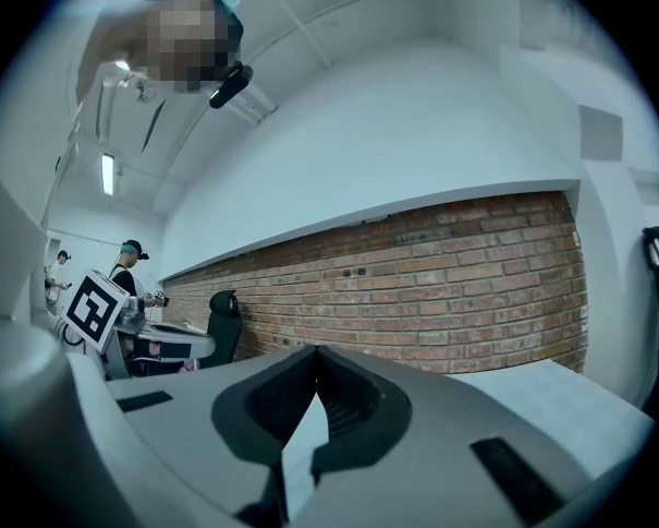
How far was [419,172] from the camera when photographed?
20.63 inches

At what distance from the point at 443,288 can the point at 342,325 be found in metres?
0.452

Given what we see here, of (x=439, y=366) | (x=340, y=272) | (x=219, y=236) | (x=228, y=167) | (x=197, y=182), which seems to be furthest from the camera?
(x=197, y=182)

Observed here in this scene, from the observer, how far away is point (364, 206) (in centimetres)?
61.2

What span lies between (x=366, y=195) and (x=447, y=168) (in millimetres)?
321

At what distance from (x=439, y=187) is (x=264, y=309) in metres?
1.079

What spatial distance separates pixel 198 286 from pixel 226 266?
65.4 centimetres

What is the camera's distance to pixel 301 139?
2.810ft

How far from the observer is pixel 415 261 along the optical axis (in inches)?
24.65

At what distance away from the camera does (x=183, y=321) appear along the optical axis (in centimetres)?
163.4

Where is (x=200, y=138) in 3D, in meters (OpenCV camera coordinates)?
(-1.533, -1.531, 1.367)

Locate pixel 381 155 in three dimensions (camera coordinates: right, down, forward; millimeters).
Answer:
(222, -453, 603)

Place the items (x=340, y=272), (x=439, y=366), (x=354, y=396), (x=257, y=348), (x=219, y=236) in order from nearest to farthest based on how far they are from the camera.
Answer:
1. (x=354, y=396)
2. (x=439, y=366)
3. (x=340, y=272)
4. (x=257, y=348)
5. (x=219, y=236)

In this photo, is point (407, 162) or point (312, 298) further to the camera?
point (312, 298)

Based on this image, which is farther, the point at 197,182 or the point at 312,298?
the point at 197,182

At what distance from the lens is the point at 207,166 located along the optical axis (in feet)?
5.565

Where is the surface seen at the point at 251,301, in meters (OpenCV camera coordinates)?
(-0.533, 0.257, 1.038)

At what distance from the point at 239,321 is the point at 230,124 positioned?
199.5 cm

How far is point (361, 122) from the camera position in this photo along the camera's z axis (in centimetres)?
67.2

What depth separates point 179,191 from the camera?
7.238 feet

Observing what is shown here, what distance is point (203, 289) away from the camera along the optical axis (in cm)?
144.5

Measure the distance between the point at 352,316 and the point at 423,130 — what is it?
0.863 meters

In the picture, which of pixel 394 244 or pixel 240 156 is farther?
pixel 240 156
